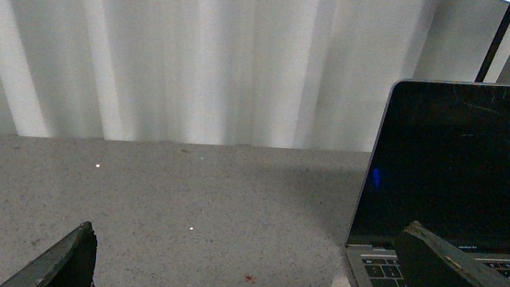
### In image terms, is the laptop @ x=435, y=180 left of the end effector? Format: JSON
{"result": false}

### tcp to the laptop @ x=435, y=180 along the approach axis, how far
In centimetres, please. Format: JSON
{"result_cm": 24}

